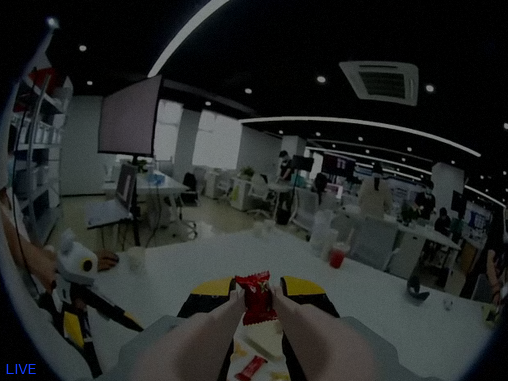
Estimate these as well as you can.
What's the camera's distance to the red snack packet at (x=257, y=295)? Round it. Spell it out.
four inches

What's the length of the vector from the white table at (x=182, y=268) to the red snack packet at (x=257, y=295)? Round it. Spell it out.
twenty-four inches

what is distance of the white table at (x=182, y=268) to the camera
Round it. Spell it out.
twenty-three inches

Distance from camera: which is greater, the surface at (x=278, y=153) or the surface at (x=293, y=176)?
the surface at (x=278, y=153)

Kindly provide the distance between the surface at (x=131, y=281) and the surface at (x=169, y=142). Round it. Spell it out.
one hundred eighty-seven inches

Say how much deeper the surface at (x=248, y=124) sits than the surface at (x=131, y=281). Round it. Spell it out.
two hundred twenty inches

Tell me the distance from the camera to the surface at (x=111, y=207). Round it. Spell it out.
twenty-nine inches

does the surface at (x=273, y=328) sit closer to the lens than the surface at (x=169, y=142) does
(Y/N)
Y

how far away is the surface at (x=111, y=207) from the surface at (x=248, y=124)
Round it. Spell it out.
two hundred thirty-one inches

